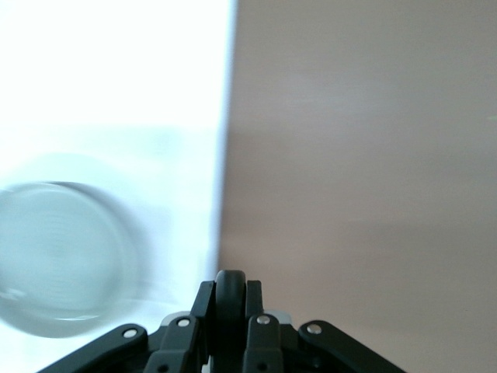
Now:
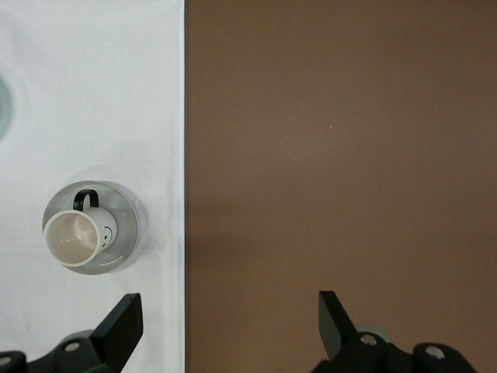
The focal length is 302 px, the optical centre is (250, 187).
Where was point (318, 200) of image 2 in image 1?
[436, 250]
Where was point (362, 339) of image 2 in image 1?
on the gripper
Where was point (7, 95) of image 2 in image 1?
out of view
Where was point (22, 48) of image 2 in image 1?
out of view
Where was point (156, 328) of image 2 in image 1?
out of view
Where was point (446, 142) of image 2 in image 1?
out of view
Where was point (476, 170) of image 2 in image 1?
out of view
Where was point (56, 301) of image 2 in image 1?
out of view
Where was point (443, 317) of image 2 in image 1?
out of view
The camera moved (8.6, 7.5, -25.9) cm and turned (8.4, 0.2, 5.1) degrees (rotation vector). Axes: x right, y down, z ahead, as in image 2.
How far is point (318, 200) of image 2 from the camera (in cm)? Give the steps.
Same point in image 1: (436, 250)
Lens distortion: small
With the camera's turn undone = (436, 250) rotated by (-8.4, -0.2, -5.1) degrees = (449, 280)
Parallax in x = 449 - 318 = 131 px
Pixels from centre = 449 - 250 = 199 px
Depth = (focal length · move right - pixels from centre · move ahead) / parallax = (302 · 8.6 - 199 · (-25.9)) / 131 = (2597.2 - (-5154.1)) / 131 = 7751.3 / 131 = 59.2 cm
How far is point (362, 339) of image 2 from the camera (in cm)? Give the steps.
Same point in image 1: it moves with the camera, so can't triangulate
Depth by eye ≈ 10.4 cm
